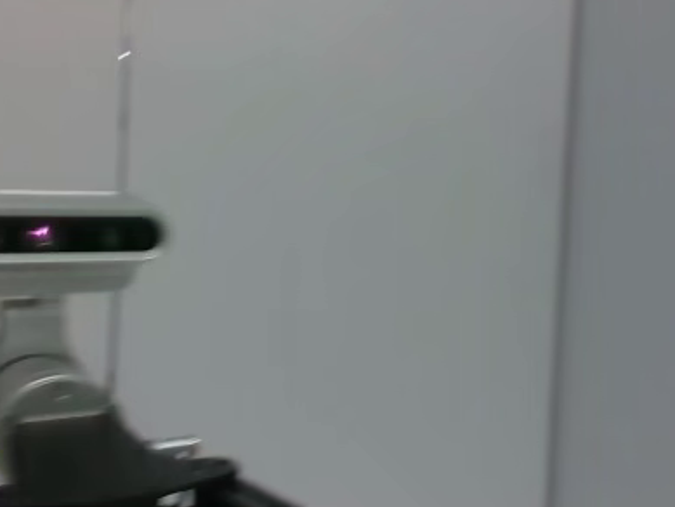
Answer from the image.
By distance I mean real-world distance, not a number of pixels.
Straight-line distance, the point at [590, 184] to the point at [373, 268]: 8.3 inches.
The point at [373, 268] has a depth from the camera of 35.3 inches.
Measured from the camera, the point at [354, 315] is 35.2 inches away.
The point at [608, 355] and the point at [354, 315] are 8.8 inches apart.
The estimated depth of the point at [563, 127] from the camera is 37.3 inches.
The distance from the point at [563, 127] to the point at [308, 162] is 9.5 inches.
